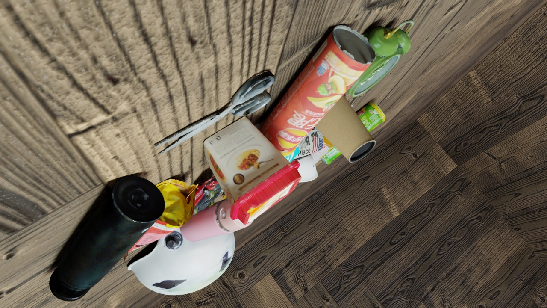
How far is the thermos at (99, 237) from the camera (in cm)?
54.7
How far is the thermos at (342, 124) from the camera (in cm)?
75.2
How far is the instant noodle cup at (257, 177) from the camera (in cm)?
58.4
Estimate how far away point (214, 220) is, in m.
0.748
